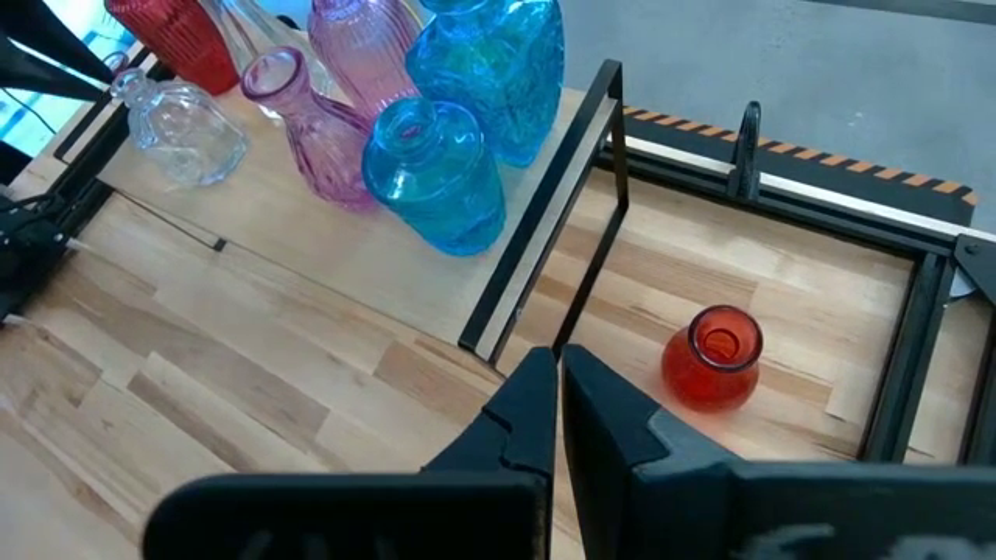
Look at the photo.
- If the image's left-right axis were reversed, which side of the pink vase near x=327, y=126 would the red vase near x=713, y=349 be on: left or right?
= left
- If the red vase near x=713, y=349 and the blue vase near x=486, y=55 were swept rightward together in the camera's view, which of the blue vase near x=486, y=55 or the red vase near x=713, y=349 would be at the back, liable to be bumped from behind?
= the blue vase
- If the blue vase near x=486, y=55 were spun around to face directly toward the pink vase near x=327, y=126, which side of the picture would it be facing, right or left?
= left
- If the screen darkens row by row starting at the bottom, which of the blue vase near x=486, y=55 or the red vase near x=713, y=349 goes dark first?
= the red vase
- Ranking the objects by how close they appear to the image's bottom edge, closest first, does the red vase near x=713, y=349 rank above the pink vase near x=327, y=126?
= yes
